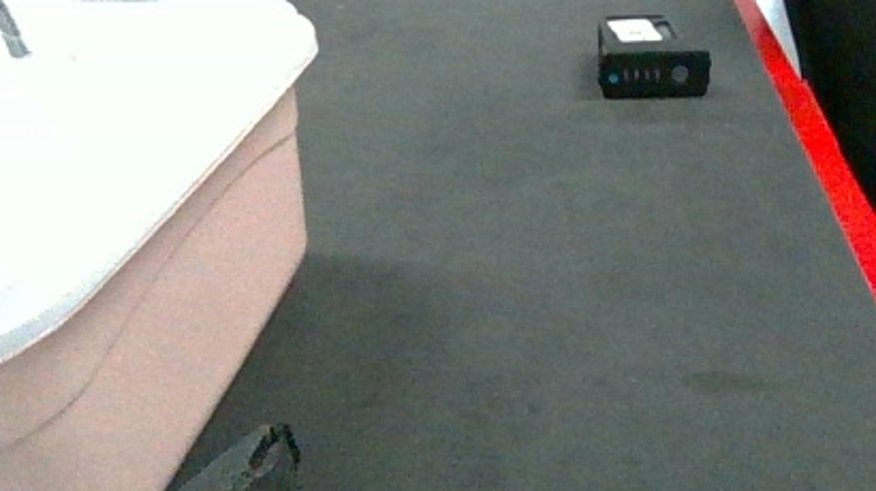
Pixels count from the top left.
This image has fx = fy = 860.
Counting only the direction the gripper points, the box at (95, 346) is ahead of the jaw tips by 152 mm.
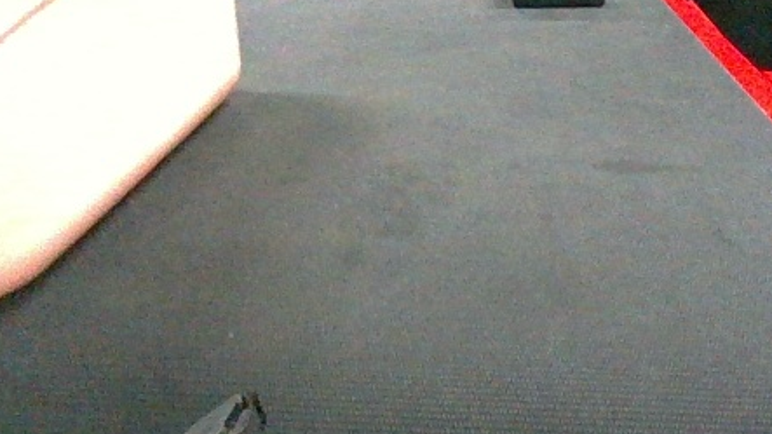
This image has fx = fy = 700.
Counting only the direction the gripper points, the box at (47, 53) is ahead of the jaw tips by 181 mm.
